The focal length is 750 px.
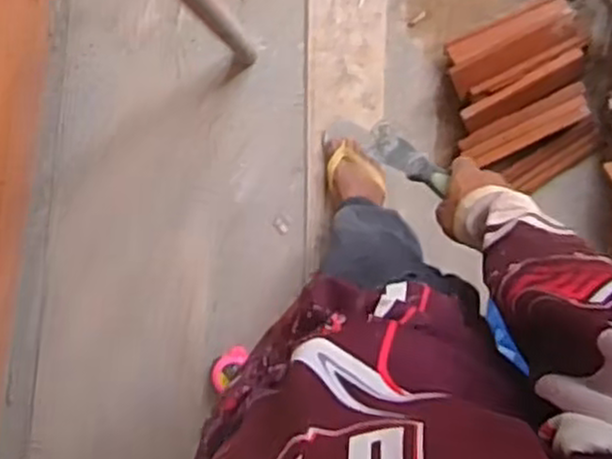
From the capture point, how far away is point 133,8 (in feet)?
4.74

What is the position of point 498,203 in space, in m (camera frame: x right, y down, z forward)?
(0.168, -0.024, 0.678)

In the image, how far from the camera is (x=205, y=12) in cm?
97.2

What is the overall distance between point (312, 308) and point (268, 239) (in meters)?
0.88

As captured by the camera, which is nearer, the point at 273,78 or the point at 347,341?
the point at 347,341

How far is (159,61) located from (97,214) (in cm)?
33.9

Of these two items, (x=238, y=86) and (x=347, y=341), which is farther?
(x=238, y=86)

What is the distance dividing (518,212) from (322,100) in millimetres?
836

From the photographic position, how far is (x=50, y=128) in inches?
57.91

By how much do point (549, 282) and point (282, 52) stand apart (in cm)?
102.3

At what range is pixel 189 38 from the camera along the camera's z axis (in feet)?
4.76

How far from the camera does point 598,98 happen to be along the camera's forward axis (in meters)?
1.46

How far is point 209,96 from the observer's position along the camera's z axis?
58.26 inches

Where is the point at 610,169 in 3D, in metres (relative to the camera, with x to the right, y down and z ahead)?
(0.545, -0.111, 1.401)

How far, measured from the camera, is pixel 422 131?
1454 millimetres

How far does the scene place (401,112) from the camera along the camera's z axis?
145.6cm

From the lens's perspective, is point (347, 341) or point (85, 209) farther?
point (85, 209)

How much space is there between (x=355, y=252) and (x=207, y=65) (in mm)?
816

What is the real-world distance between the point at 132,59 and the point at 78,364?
62.7 centimetres

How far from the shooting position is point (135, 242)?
152.2cm

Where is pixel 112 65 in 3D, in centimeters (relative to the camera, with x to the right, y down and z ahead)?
(-39.2, -33.2, 147.1)
